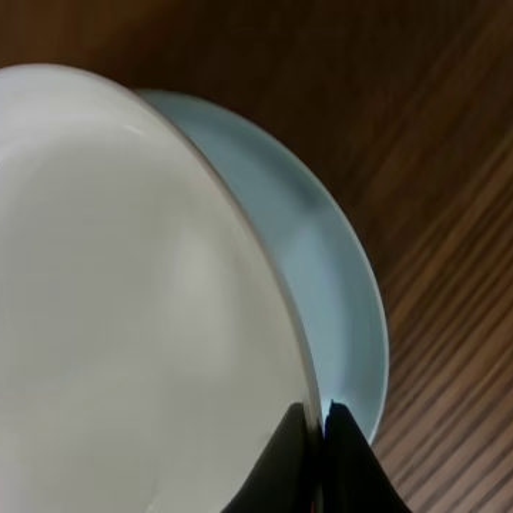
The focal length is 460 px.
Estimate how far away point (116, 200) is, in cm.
10.6
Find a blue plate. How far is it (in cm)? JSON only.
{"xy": [291, 208], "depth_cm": 17.3}
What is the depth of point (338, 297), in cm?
17.5
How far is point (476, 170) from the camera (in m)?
0.155
